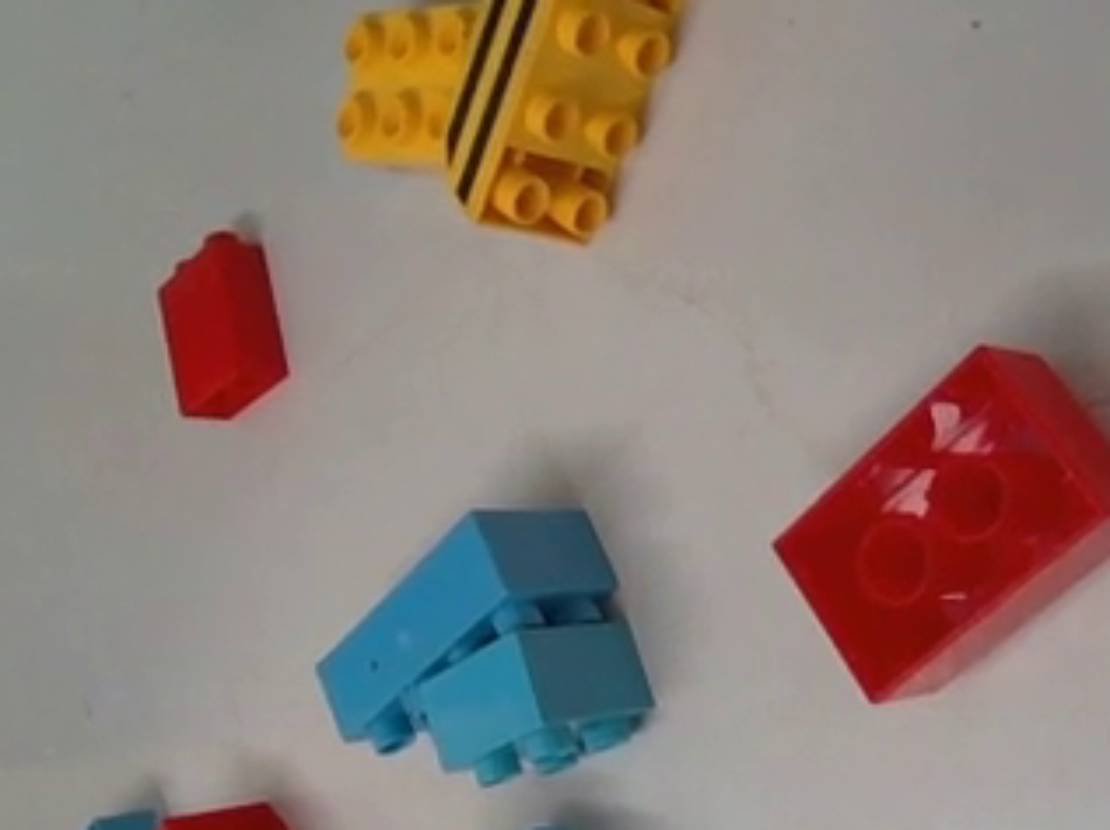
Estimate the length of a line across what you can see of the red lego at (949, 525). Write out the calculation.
Real size ≈ 5.0 cm
Endpoints: (823, 624), (1088, 416)
Size in pixels = √((1088 − 823)² + (624 − 416)²) = 337 px
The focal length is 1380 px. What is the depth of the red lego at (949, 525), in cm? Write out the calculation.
Depth = focal length × real size ÷ size in pixels = 1380 × 5.0 ÷ 337 = 20.5 cm
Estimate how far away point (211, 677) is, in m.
0.394
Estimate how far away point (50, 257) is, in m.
0.455
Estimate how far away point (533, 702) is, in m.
0.255
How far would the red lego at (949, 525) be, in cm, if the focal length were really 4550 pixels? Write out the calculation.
Depth = focal length × real size ÷ size in pixels = 4550 × 5.0 ÷ 337 = 67.5 cm
